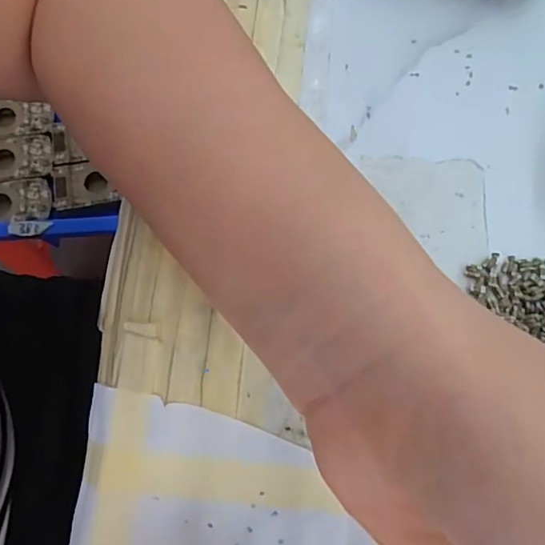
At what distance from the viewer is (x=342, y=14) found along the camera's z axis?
0.233 metres

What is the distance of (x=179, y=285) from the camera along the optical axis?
7.60 inches

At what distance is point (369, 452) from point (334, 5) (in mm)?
216

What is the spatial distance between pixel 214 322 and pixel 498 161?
0.145m

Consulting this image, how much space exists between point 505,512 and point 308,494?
0.119 metres

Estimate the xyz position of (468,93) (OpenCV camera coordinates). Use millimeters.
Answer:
(92, -85, 224)

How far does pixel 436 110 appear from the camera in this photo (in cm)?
22.1

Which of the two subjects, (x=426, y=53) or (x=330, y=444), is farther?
(x=426, y=53)

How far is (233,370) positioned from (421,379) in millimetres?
112

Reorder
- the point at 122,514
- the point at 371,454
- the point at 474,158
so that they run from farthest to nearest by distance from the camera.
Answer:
the point at 474,158
the point at 122,514
the point at 371,454

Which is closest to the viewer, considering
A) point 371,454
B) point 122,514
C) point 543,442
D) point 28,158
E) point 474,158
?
point 543,442

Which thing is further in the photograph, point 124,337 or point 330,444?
point 124,337

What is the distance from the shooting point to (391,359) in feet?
0.314

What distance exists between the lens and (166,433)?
187 mm

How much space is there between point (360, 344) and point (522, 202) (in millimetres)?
153

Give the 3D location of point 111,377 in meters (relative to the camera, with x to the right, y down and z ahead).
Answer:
(-0.066, 0.042, 0.195)

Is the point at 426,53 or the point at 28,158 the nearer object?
the point at 426,53

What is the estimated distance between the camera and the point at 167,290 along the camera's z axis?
7.61 inches

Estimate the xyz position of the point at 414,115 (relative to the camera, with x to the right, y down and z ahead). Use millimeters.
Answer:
(65, -73, 221)

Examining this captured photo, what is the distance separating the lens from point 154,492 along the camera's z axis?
0.609ft

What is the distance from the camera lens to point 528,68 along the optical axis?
22.3 centimetres

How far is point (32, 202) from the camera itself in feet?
1.652

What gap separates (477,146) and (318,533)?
6.91 inches
